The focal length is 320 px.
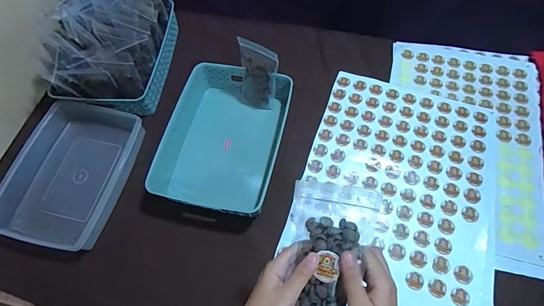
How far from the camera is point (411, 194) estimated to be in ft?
2.10

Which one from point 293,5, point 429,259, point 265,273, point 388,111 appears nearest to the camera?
point 265,273

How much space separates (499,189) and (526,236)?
0.09 meters

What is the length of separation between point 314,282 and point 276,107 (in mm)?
466

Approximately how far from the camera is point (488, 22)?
29.20 inches

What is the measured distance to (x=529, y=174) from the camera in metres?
0.64

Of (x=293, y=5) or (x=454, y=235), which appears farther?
(x=293, y=5)

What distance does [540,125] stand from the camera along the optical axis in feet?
2.24

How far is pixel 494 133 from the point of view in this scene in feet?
2.26

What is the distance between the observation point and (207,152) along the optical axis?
2.293ft

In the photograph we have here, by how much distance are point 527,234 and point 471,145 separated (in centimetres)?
19.5

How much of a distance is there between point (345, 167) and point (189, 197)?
32.8 cm

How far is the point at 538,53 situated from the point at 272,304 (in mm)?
838

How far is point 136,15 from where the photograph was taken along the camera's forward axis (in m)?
0.70

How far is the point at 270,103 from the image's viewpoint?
743 millimetres

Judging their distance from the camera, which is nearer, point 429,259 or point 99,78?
point 429,259

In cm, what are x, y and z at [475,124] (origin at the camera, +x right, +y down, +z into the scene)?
(44.5, -6.2, 69.7)

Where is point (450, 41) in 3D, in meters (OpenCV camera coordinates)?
(0.448, -0.278, 0.797)

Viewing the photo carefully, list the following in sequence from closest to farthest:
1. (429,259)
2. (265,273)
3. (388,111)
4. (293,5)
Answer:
(265,273) < (429,259) < (388,111) < (293,5)

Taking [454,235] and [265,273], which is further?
[454,235]

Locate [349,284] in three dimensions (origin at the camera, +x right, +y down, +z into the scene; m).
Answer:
(0.081, 0.137, 0.331)

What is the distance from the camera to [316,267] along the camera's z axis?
354 mm

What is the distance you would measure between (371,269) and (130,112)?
24.56 inches
